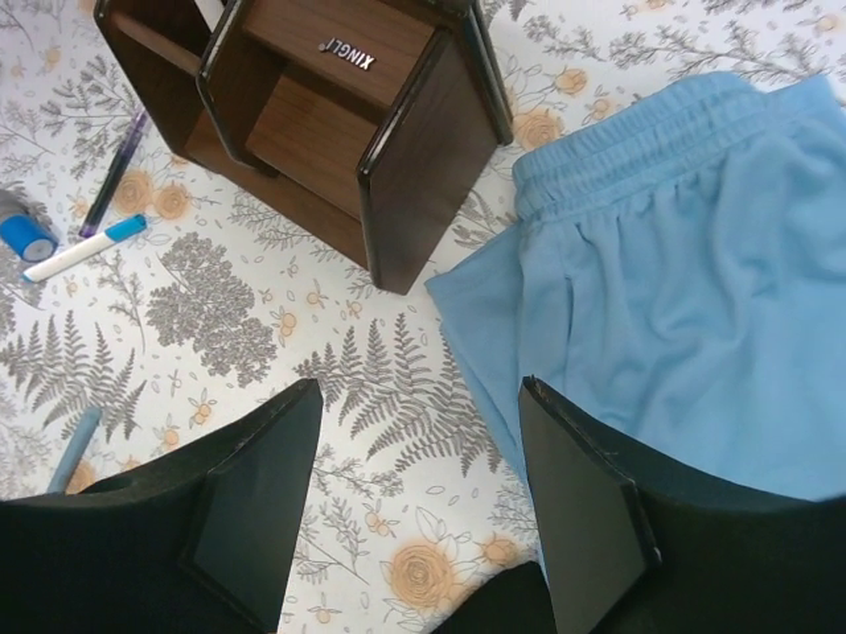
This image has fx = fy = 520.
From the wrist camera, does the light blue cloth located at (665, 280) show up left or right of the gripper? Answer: Right
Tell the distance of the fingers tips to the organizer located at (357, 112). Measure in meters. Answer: Approximately 0.183 meters
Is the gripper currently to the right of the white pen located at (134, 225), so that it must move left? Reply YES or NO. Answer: YES
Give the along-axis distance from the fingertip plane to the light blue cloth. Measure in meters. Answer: Approximately 0.114 meters
